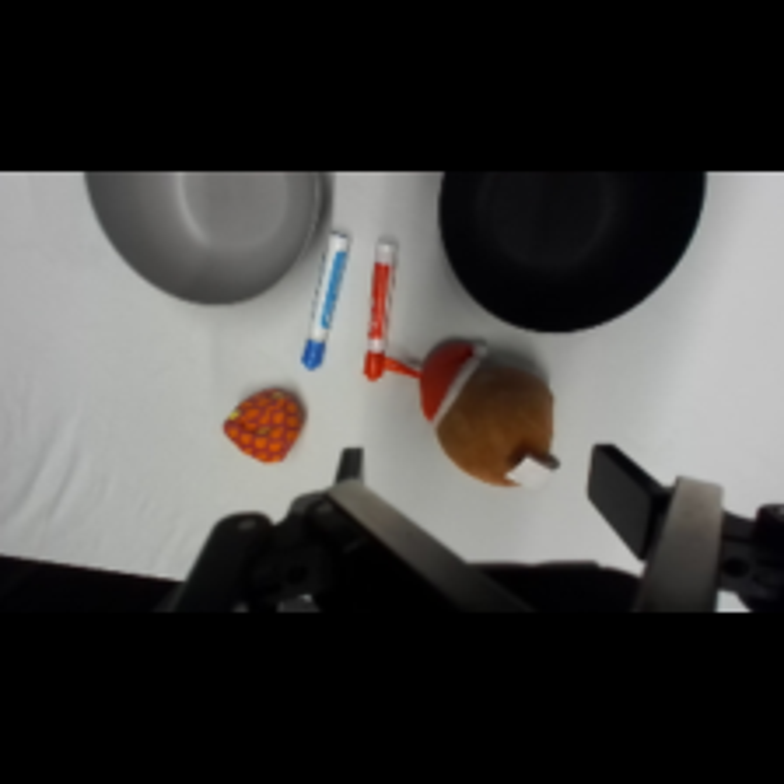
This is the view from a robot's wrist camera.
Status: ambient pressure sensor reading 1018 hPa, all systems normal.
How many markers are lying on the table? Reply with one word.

Two

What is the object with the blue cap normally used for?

Writing or drawing

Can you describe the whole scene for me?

A gripper reaches over a white surface with several objects spread out on it. Two round bowls, one grey and one black, sit at the far side. Nearer the gripper are a pair of markers, a small patterned orange-red object and a brown and red plush-looking item.

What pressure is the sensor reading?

1018 hPa

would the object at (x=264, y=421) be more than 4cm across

Yes

